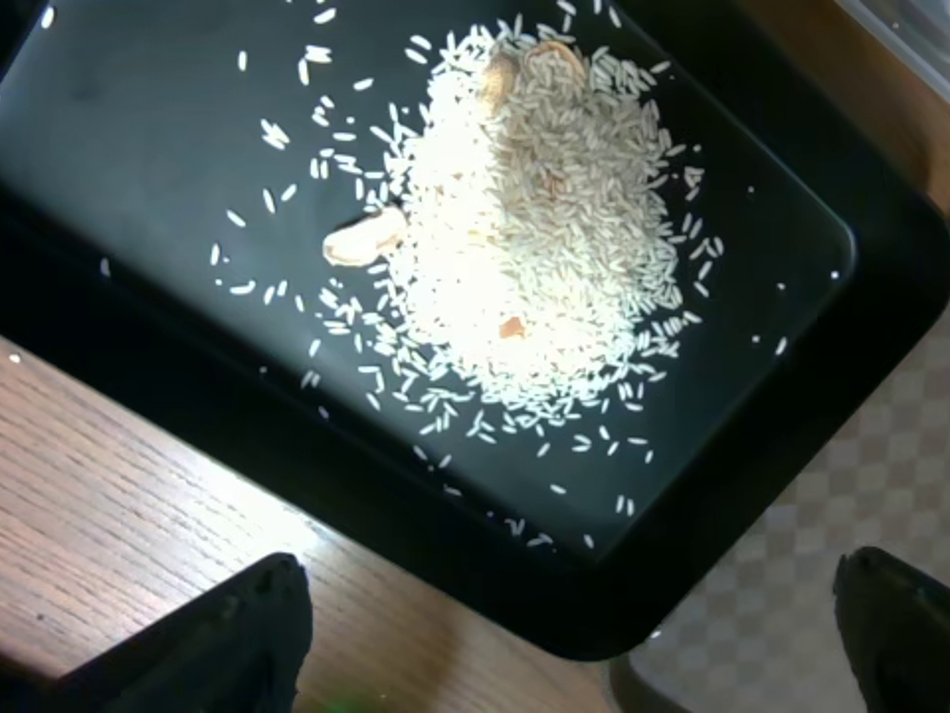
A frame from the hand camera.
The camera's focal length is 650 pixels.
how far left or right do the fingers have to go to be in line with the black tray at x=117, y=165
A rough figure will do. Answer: Left 137 mm.
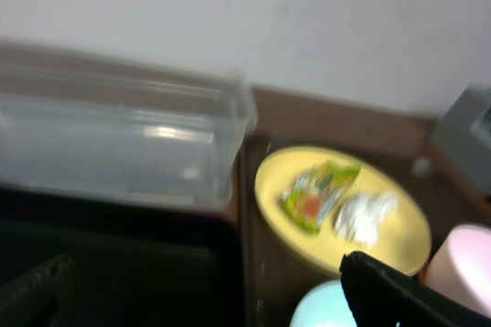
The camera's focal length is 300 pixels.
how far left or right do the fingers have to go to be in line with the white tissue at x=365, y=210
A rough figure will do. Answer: Right 163 mm.
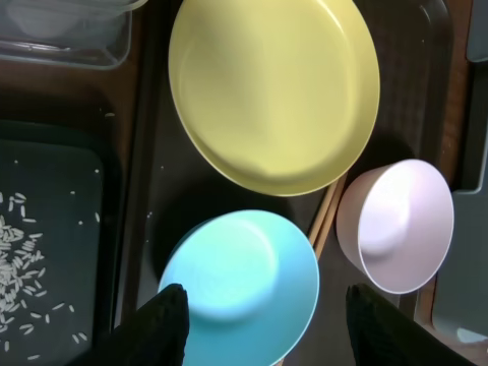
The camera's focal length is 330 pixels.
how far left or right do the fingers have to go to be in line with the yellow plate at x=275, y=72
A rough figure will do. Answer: Right 8 mm.
